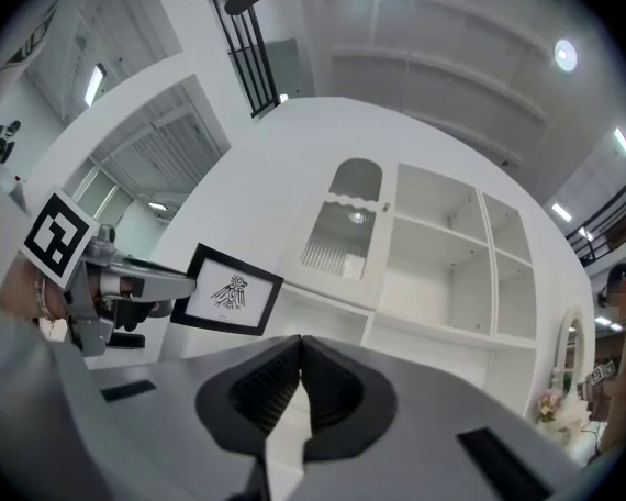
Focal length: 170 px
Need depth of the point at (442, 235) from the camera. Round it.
50 cm
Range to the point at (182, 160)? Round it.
202 cm
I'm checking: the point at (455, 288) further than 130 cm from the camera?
no
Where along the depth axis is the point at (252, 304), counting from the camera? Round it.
25 cm
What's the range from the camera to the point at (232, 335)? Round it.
62 cm
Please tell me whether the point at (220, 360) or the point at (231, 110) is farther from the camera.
the point at (231, 110)
